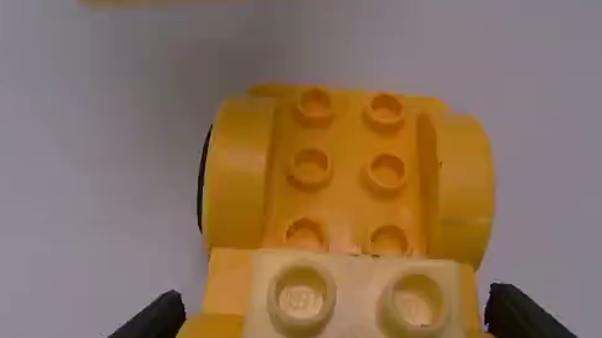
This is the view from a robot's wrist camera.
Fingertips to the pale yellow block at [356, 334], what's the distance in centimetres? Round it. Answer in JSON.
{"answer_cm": 3}
